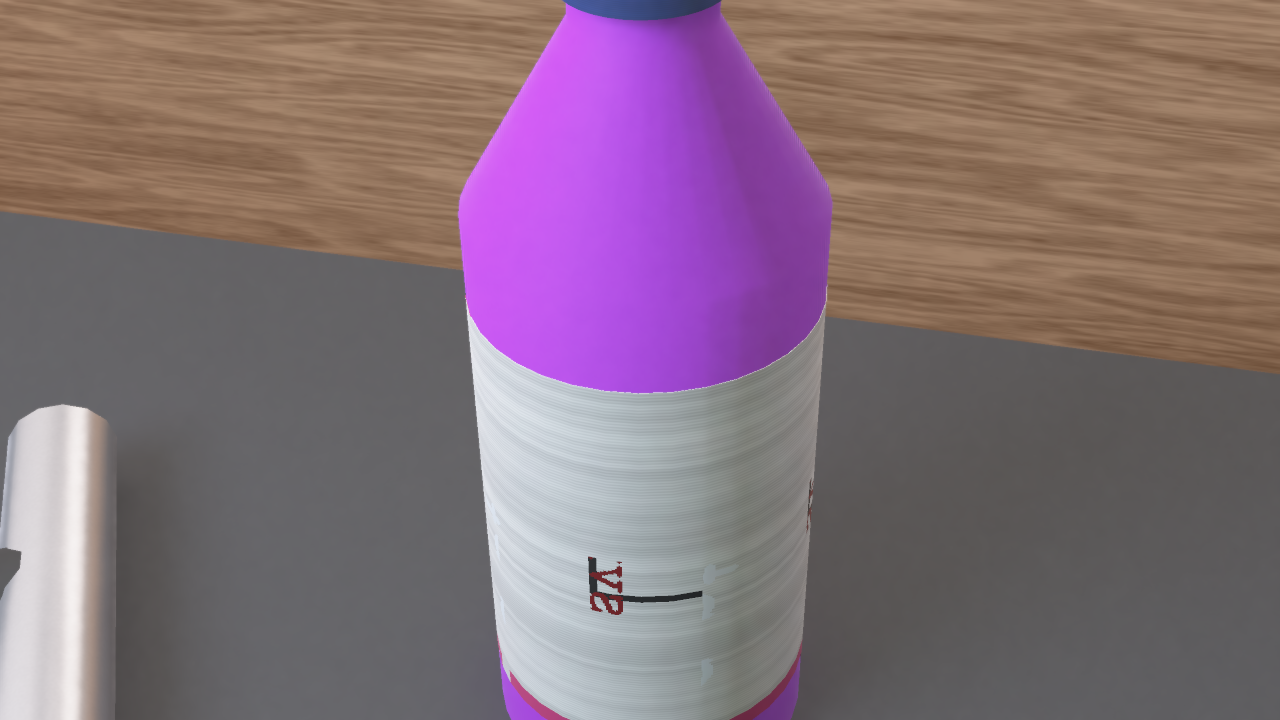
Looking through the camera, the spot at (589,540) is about 30.0 centimetres away.
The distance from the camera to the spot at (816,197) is 28.3 centimetres.
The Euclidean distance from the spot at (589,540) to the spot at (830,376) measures 17.2 centimetres.
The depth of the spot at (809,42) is 76.5 centimetres.
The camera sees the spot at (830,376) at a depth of 45.7 centimetres.
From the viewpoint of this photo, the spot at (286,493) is 42.0 centimetres away.
